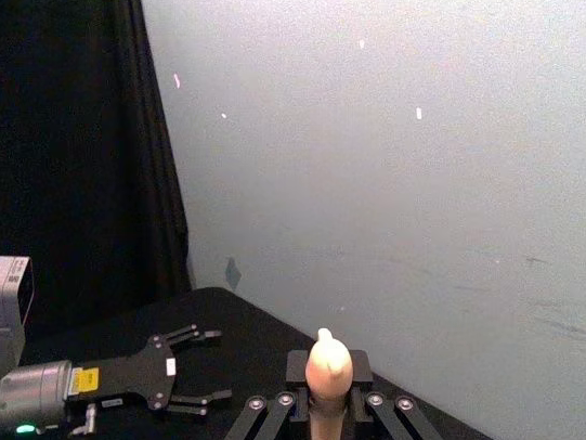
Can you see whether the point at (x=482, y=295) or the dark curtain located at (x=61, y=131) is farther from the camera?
The dark curtain located at (x=61, y=131).

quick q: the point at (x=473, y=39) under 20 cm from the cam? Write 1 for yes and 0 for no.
0

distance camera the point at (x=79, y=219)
94.6 cm.

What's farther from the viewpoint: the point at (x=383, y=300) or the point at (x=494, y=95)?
The point at (x=383, y=300).

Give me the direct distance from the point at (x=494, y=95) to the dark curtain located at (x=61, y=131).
85.0 cm.

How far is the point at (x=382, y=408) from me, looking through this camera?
12.9 cm.

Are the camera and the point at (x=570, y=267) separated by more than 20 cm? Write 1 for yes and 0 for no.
1

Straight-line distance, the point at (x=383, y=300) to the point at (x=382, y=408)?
44.7 cm.

